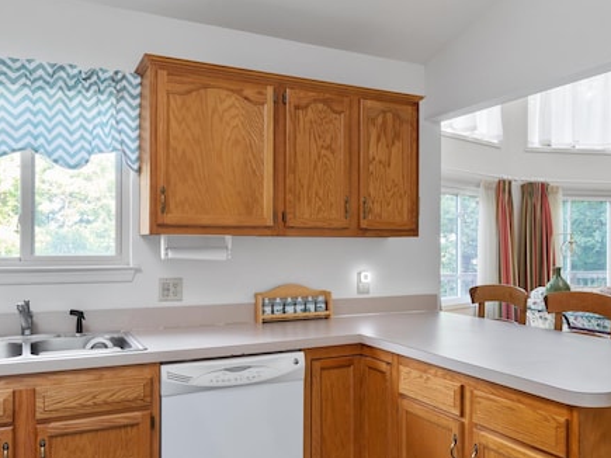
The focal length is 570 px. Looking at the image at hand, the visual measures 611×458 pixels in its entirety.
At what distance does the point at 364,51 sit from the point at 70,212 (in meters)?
1.83

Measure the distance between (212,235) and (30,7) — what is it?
1.27 meters

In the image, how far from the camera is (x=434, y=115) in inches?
137

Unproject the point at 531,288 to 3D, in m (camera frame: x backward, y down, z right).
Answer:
(-6.59, 0.71, 2.69)

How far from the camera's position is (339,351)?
8.45ft

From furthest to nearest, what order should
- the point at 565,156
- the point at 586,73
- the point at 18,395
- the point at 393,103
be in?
the point at 565,156, the point at 393,103, the point at 586,73, the point at 18,395

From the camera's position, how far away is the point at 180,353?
2.24m

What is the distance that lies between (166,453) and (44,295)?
938 millimetres

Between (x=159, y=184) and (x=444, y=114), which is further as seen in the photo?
(x=444, y=114)

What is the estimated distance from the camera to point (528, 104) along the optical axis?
23.1 feet

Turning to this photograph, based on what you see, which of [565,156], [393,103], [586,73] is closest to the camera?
[586,73]

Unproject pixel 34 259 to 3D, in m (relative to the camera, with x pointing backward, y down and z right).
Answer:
(-2.65, 0.14, -1.21)

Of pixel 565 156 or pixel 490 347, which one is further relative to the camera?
pixel 565 156

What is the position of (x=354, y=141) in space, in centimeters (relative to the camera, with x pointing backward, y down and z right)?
(-299, -45, 26)

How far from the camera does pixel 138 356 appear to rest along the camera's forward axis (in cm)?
218

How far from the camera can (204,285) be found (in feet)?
9.62

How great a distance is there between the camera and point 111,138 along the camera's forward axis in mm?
2745

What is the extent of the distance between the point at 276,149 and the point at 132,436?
1.42 m

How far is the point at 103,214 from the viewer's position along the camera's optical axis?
2809 millimetres

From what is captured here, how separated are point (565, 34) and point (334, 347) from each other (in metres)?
1.77

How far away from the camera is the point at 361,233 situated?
119 inches

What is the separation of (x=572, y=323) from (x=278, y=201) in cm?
314

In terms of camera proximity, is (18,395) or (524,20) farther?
(524,20)
